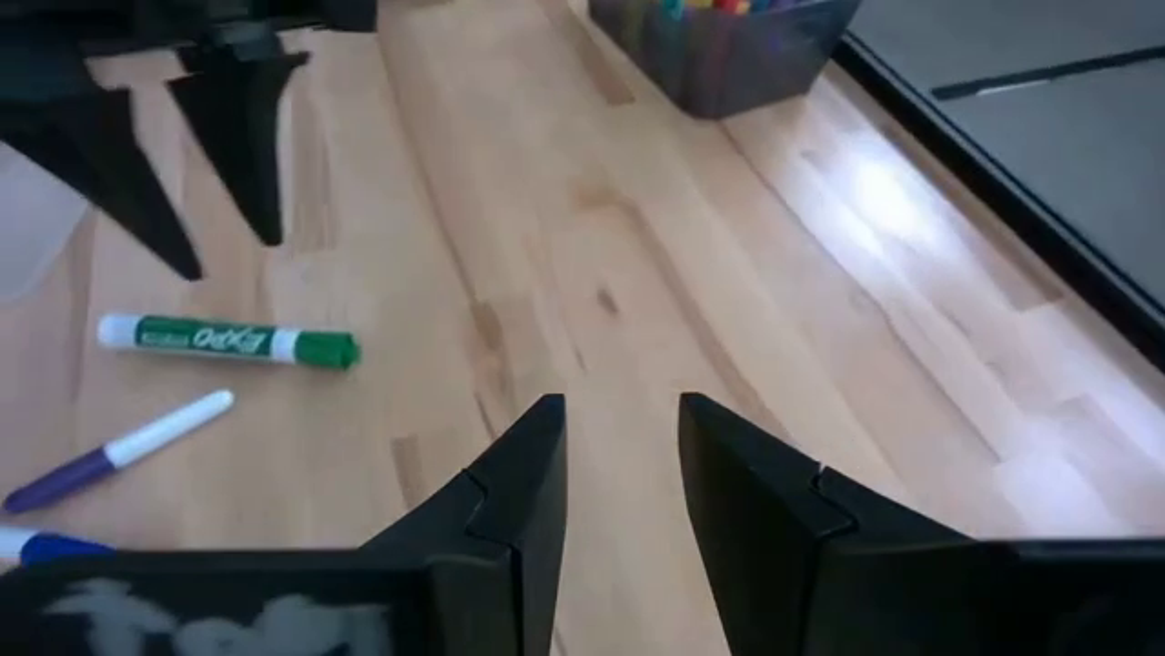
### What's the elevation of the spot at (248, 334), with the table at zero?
about 1.7 cm

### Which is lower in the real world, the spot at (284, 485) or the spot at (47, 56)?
the spot at (284, 485)

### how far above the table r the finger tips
about 16.1 cm

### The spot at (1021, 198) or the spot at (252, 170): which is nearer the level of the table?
the spot at (1021, 198)

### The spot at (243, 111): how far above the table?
about 11.3 cm

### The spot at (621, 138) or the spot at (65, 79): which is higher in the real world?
the spot at (65, 79)

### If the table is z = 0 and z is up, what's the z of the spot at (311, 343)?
about 1.5 cm

